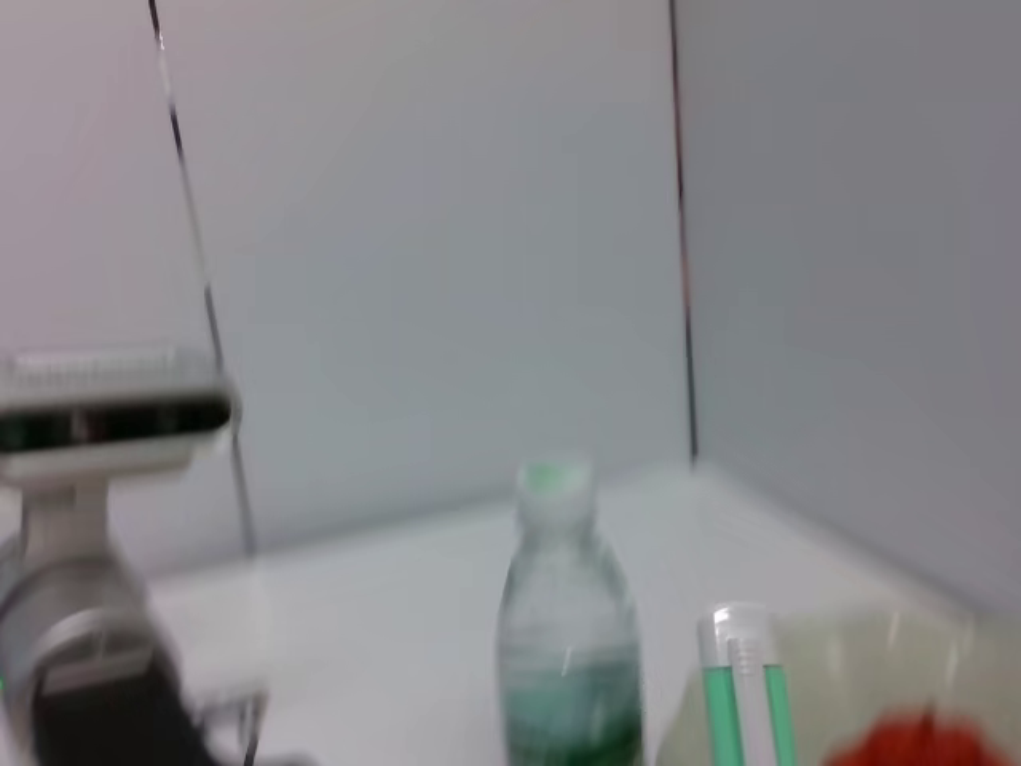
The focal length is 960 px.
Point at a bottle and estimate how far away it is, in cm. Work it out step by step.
Position in the image: (568, 663)
Edge pixels: (499, 616), (633, 611)
Apparent size = sqrt((633 - 499)^2 + (616 - 611)^2) = 134 px
Real size ≈ 5.6 cm
Depth = focal length * real size / apparent size = 960 * 5.6 / 134 = 40.1 cm
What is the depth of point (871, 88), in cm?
60.1
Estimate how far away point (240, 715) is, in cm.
59.0
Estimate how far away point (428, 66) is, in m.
0.763
